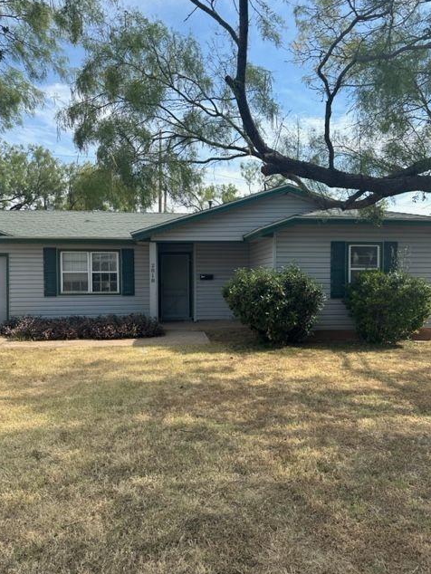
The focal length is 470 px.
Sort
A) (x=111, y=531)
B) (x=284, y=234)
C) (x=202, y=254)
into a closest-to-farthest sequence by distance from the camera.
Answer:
(x=111, y=531)
(x=284, y=234)
(x=202, y=254)

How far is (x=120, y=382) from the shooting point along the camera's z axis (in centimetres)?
672

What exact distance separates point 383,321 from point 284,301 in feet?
7.47

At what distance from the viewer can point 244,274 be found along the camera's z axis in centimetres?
1027

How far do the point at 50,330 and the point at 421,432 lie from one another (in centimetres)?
900

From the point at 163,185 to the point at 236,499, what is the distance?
201 inches

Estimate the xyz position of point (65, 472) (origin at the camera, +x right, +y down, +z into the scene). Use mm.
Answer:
(-1168, 1444, 3648)

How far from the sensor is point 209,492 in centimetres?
333

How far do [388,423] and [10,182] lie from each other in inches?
1287

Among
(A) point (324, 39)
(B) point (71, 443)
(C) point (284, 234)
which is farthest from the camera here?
(C) point (284, 234)

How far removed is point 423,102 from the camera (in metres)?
5.64

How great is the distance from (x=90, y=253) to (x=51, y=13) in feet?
23.8

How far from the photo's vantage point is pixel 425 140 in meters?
5.98

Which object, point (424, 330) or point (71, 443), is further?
point (424, 330)

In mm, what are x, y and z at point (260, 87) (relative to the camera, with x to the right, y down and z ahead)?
(721, -3214, 7536)

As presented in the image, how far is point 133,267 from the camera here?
13667 millimetres

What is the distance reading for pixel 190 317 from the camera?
49.1ft

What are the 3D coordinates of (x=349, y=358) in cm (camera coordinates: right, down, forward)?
(250, 134, 870)

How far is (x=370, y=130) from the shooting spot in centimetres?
625

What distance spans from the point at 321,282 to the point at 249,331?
2.24 m

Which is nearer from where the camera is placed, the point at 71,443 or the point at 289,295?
the point at 71,443

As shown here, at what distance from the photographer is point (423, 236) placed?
11.7m

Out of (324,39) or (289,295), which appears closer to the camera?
(324,39)
